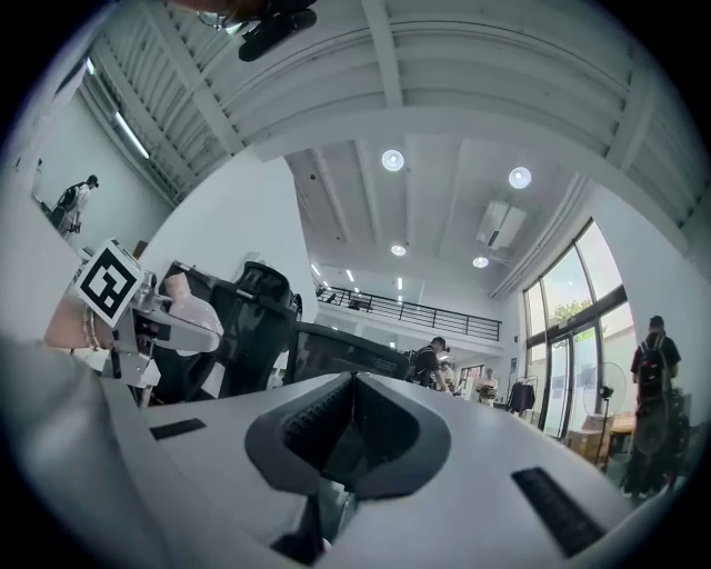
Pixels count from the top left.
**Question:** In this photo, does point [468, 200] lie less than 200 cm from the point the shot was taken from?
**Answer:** No

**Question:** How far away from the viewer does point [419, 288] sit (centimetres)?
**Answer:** 666.3 cm

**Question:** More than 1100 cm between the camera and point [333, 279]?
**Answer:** No

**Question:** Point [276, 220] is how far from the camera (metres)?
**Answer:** 2.721 m

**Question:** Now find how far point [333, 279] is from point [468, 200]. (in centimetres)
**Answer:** 618.1 cm

